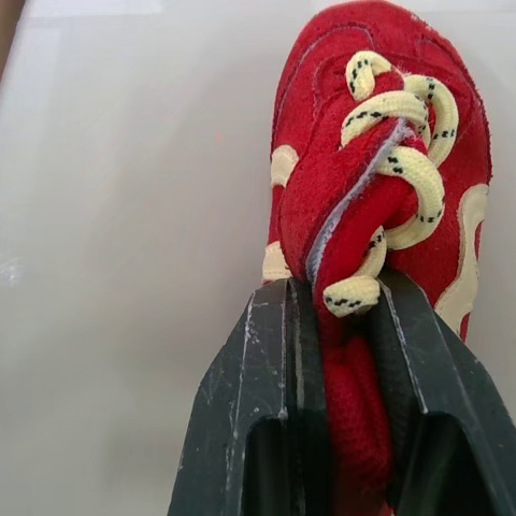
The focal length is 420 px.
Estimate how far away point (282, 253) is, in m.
0.091
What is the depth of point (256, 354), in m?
0.062
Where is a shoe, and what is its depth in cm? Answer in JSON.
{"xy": [381, 166], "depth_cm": 7.2}
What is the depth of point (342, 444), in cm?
6.2
